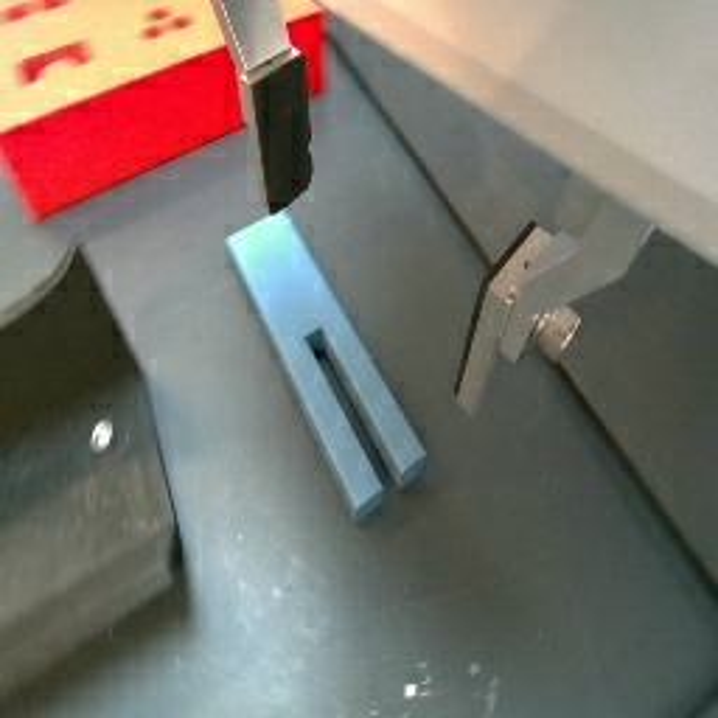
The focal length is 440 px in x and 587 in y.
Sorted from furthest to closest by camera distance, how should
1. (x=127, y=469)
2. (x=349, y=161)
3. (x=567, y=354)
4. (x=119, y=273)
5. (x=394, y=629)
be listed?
1. (x=349, y=161)
2. (x=119, y=273)
3. (x=567, y=354)
4. (x=127, y=469)
5. (x=394, y=629)

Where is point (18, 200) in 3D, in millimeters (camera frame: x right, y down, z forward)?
(-232, -83, 302)

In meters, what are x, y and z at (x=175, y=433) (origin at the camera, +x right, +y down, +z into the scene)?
(-0.091, 0.029, 0.225)

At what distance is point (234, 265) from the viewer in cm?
27.7

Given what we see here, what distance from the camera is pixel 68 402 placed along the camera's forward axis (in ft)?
0.720

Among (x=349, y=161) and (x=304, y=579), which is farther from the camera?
(x=349, y=161)

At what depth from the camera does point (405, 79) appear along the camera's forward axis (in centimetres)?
33.0

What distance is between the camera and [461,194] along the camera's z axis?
288mm

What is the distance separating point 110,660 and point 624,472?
0.806 ft

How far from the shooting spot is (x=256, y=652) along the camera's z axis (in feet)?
0.597

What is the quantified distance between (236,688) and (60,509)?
10.3 centimetres

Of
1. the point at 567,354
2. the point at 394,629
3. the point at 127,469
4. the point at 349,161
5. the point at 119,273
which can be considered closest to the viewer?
the point at 394,629

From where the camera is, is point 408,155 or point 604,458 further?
point 408,155

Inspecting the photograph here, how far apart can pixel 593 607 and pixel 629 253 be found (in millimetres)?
154

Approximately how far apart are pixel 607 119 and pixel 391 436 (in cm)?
15.8

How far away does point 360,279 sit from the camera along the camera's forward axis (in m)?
0.274

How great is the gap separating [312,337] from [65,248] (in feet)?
0.580

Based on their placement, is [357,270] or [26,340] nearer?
[26,340]

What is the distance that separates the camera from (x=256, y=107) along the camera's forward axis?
0.467 feet

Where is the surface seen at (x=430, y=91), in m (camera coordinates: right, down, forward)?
(0.057, -0.145, 0.313)

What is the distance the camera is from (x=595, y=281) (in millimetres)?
91

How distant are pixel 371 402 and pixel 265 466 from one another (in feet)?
0.191

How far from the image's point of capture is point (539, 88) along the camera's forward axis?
0.067 m
